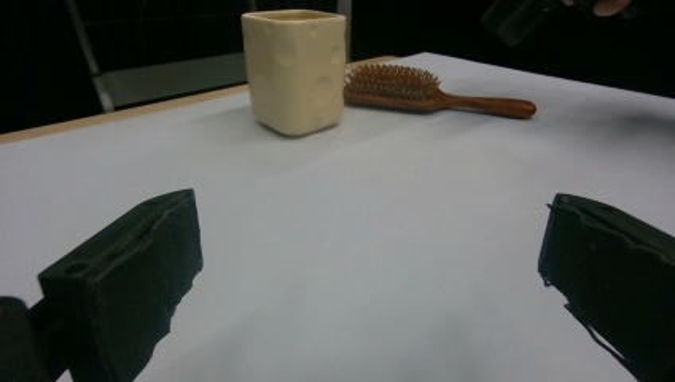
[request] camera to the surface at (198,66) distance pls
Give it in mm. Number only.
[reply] 1690
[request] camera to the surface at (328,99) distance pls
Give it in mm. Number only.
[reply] 355
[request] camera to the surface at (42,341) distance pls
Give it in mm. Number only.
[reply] 52
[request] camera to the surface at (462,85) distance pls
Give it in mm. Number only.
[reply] 535
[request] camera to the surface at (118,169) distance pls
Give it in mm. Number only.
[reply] 293
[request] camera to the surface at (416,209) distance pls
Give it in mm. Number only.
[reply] 252
